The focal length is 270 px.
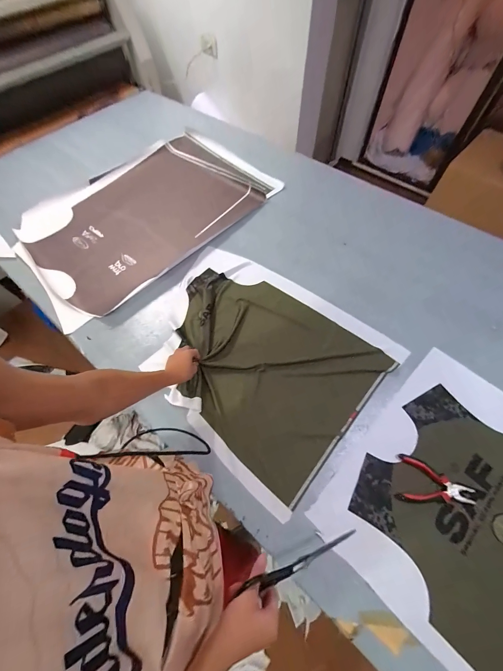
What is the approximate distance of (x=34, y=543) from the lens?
18.7 cm

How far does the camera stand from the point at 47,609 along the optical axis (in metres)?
0.178

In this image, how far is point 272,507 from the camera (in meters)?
0.611

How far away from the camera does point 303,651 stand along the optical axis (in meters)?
0.980

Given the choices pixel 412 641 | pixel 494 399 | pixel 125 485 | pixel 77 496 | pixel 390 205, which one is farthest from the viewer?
pixel 390 205

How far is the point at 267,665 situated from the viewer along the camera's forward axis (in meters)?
0.974

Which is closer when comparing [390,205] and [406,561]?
[406,561]

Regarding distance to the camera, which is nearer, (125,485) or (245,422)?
(125,485)

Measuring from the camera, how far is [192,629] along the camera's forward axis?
1.224 feet

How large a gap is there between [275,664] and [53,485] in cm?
134.3

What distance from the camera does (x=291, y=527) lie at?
590 millimetres

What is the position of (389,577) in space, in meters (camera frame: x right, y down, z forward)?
(0.280, 0.492, 0.546)

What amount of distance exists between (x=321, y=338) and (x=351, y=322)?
125 mm

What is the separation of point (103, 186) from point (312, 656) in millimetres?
2096

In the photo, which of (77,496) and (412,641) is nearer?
(77,496)

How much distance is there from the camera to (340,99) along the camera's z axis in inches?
80.50

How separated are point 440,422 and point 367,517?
1.013 feet

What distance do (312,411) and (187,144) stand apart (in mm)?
1417

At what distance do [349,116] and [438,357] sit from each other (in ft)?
7.597

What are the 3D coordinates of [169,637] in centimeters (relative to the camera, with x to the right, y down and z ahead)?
(-10.0, 37.1, 33.0)

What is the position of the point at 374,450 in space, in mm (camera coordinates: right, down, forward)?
(302, 283, 658)

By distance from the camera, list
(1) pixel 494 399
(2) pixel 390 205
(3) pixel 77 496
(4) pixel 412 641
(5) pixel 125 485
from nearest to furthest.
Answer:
1. (3) pixel 77 496
2. (5) pixel 125 485
3. (4) pixel 412 641
4. (1) pixel 494 399
5. (2) pixel 390 205

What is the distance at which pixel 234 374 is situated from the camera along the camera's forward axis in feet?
2.442
